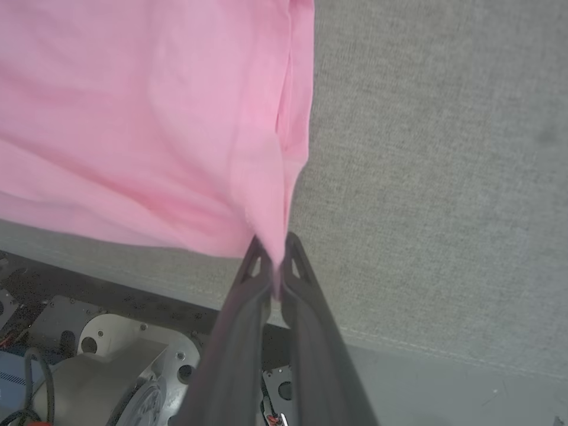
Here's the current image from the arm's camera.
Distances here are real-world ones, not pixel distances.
The segment joining the point at (145,76) and the point at (15,194) has a length of 8.6 cm.
The point at (15,194) lies at roughly 13.2 cm from the camera.
The straight-line distance between the point at (395,113) and the point at (172,87) is 10.4 cm.
The depth of the point at (144,28) is 13.1 cm.
From the viewpoint of this photo, the point at (551,151) is 14.1 cm away.
Relative to the camera, the point at (145,76) sits at a depth of 13.3 cm.
The point at (264,55) lies at roughly 12.7 cm from the camera.
